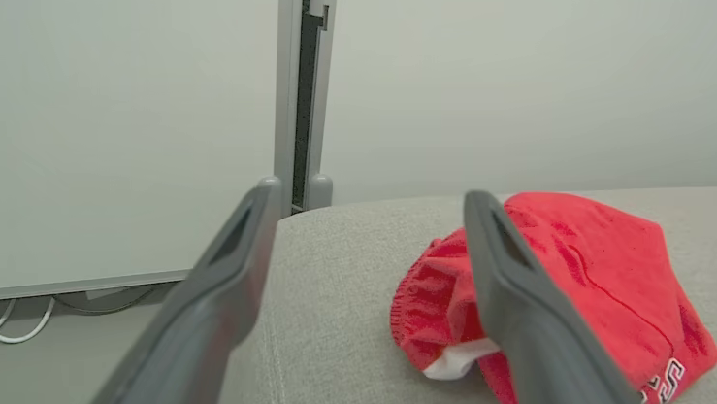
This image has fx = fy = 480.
Q: Does pixel <610, 185> or pixel <610, 392> sit farther from the camera?
A: Pixel <610, 185>.
Q: Tell which is farther away: pixel <301, 337> or pixel <438, 211>.
A: Pixel <438, 211>.
Q: Let me know whether pixel <557, 175> is farther from the camera than 200 cm. Write 1 for yes and 0 for no.
A: 0
Q: How far away from the viewer does pixel <512, 171> sit in centimeters?
A: Approx. 87.0 cm.
Q: What distance separates pixel <288, 259> from the camera in centimeters?
A: Approx. 40.2 cm.
